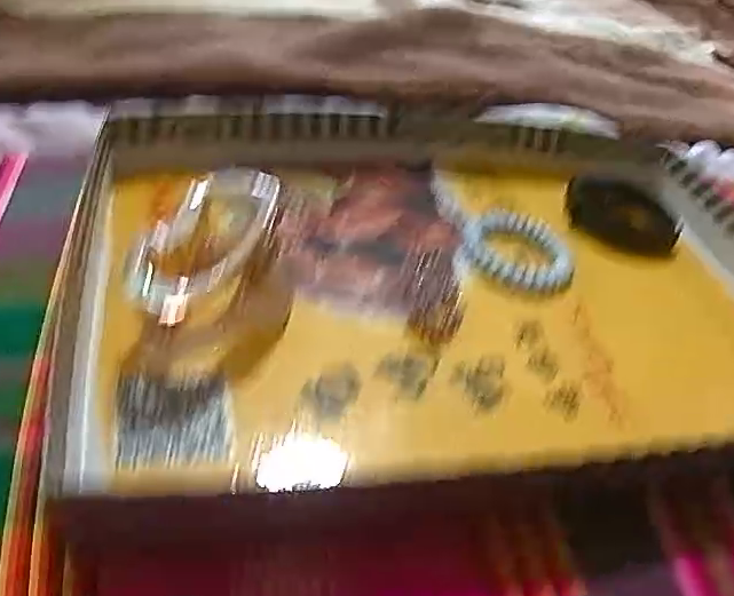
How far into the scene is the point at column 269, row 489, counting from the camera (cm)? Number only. 16.9
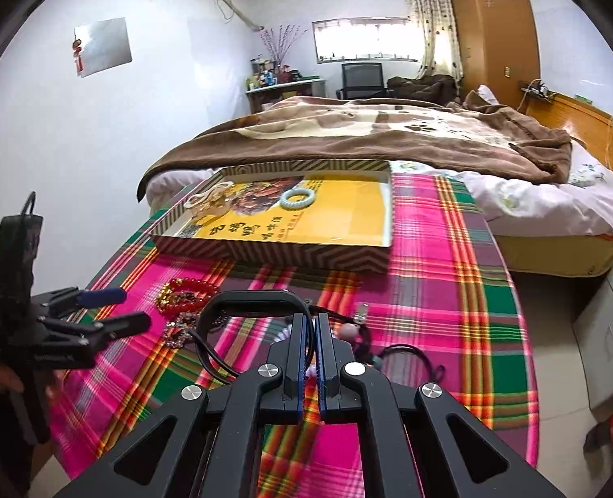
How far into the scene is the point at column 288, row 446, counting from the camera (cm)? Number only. 12.4
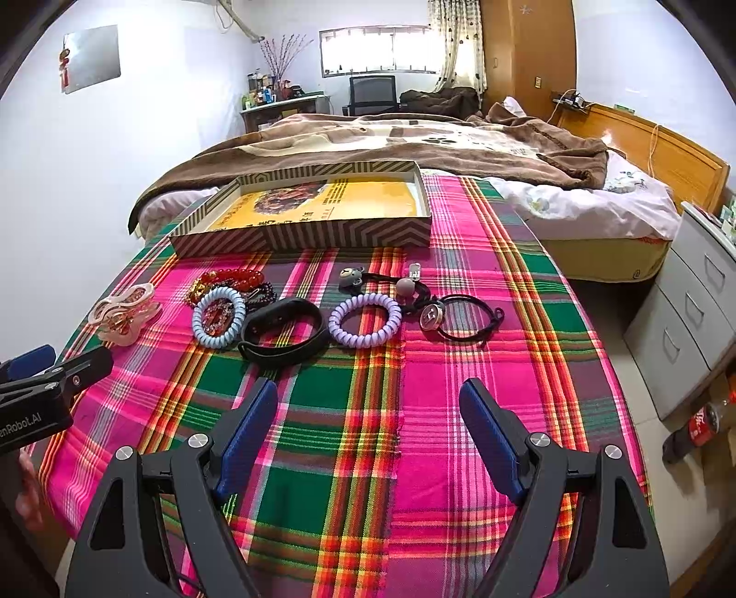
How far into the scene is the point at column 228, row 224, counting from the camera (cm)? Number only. 36.5
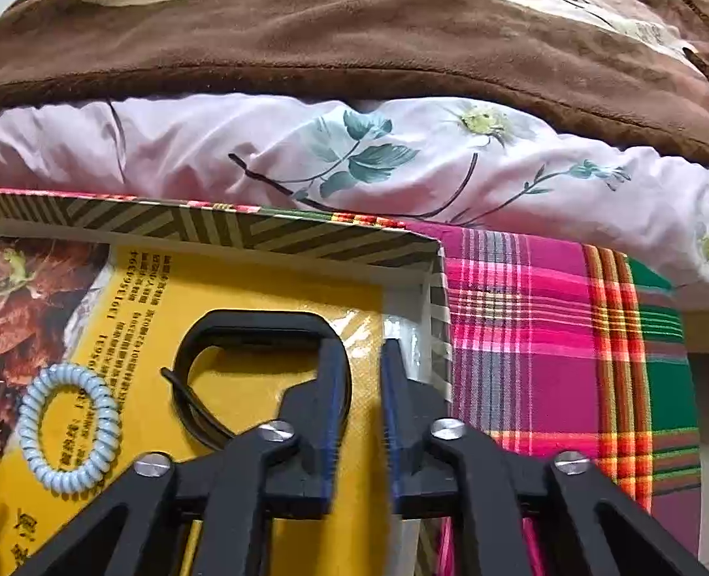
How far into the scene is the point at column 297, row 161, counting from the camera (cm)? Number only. 29.1
